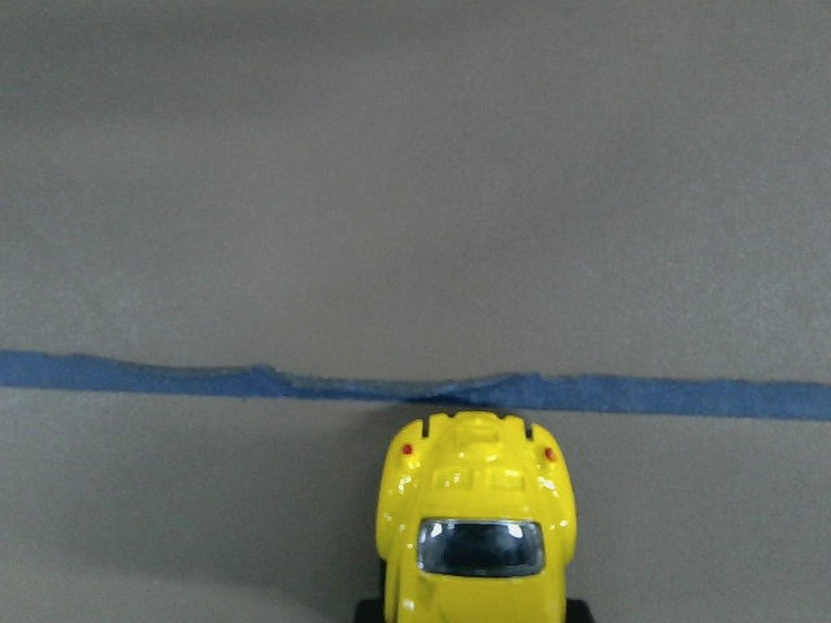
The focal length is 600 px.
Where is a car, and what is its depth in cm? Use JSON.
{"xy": [477, 518], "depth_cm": 13.2}
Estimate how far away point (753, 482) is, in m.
0.16
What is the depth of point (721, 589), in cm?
16.7
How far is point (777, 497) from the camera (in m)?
0.16
